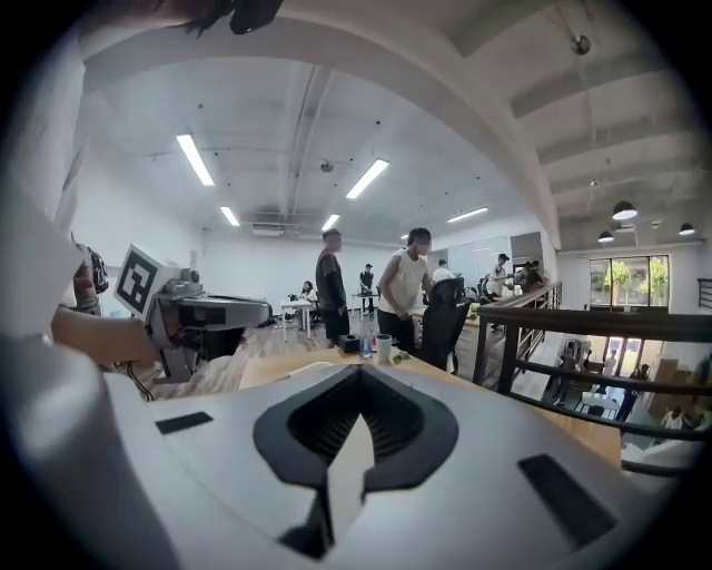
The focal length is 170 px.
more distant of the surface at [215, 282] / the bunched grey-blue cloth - Not visible.
cup in frame - Yes.
